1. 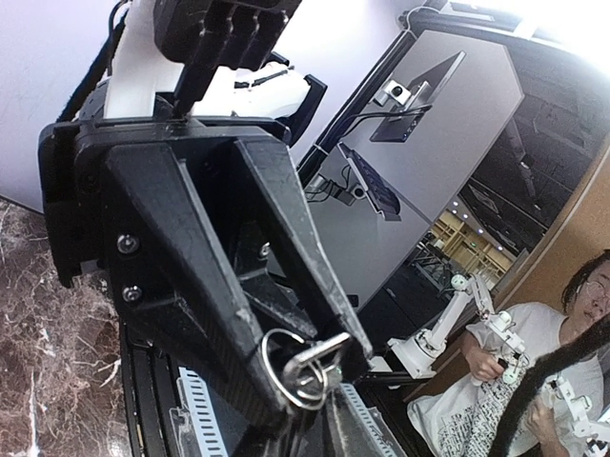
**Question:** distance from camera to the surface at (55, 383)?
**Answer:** 0.27 m

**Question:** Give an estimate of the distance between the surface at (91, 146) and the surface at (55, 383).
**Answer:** 0.36 m

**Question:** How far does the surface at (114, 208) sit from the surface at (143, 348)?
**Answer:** 0.41 m

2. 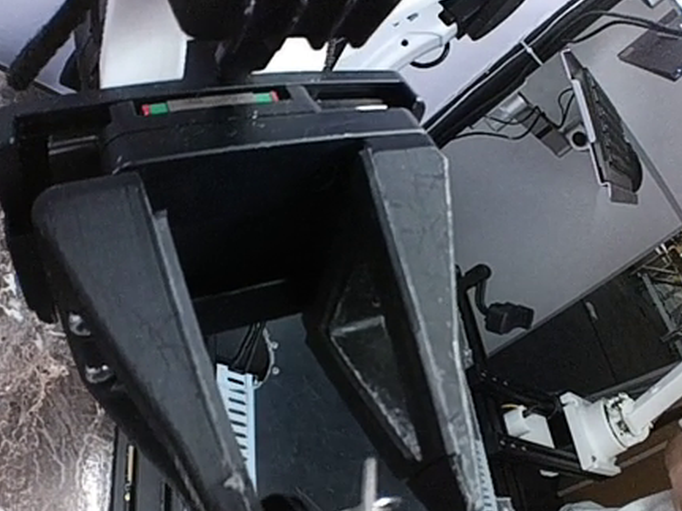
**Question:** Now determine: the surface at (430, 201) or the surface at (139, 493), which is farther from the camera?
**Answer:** the surface at (139, 493)

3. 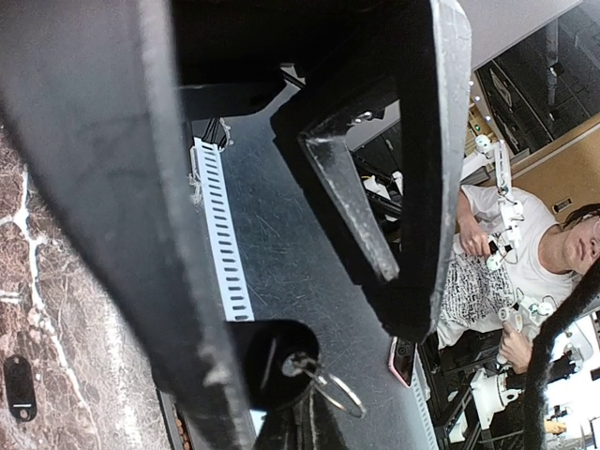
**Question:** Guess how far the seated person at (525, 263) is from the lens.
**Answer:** 0.71 m

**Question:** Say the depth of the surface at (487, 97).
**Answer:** 5.16 m

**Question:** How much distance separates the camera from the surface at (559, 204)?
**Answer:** 1.61 m

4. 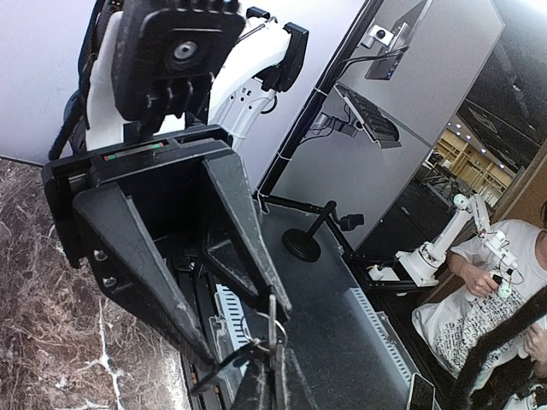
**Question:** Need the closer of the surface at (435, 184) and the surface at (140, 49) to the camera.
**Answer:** the surface at (140, 49)

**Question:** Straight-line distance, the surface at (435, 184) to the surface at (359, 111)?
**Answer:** 5.94 m

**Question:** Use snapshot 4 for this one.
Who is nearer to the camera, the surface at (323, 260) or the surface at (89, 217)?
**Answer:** the surface at (89, 217)

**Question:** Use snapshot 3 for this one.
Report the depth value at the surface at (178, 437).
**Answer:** 0.22 m

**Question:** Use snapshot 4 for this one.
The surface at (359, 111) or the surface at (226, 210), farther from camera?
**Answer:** the surface at (359, 111)

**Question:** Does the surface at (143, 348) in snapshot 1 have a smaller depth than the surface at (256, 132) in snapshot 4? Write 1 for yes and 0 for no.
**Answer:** 1

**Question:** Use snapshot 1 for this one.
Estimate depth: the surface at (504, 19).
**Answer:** 0.39 m

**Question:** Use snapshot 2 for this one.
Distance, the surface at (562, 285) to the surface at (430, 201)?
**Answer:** 1.32 m

